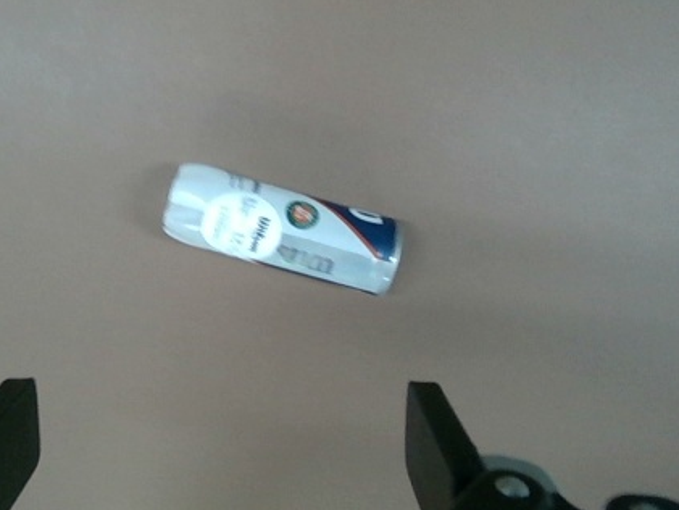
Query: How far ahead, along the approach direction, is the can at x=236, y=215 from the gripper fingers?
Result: Around 39.5 cm to go.
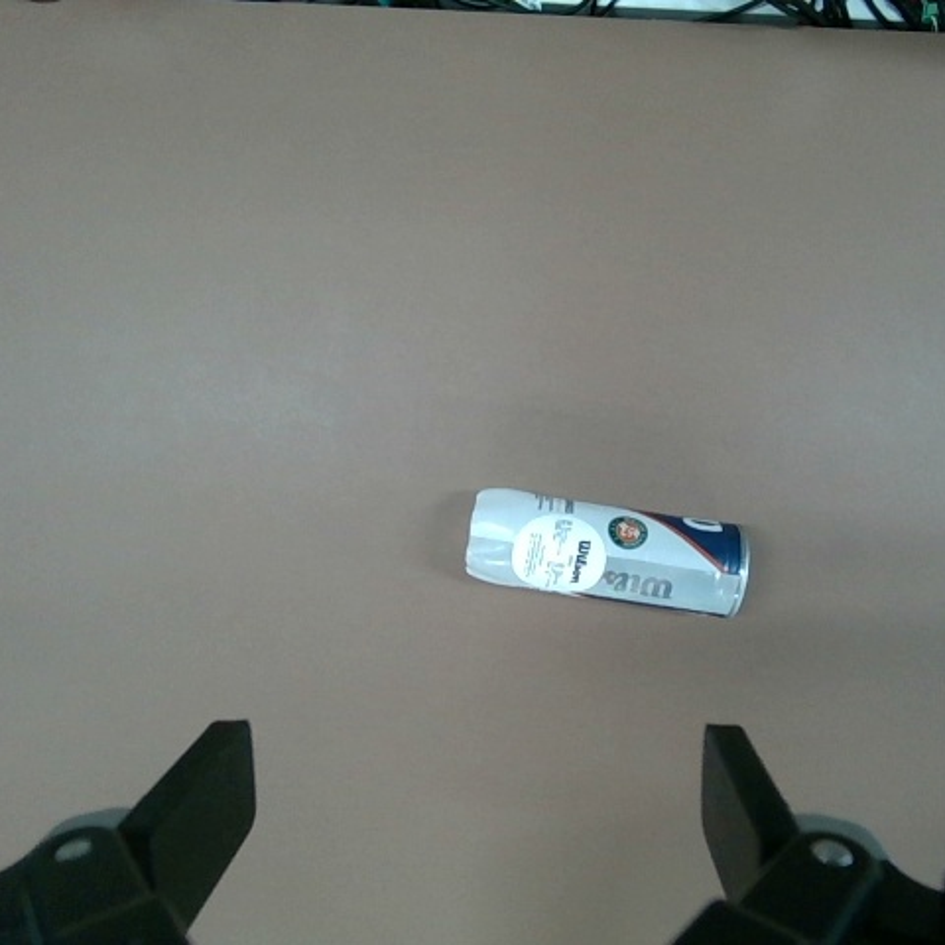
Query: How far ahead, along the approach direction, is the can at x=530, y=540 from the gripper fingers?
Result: Around 41.1 cm to go.
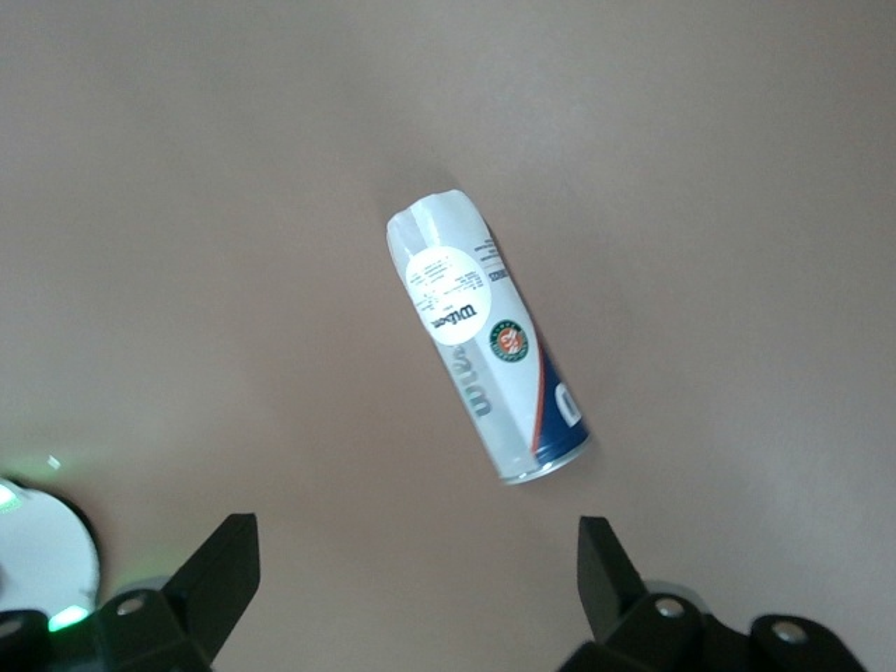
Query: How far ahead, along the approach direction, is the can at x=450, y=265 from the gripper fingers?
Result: Around 22.6 cm to go.
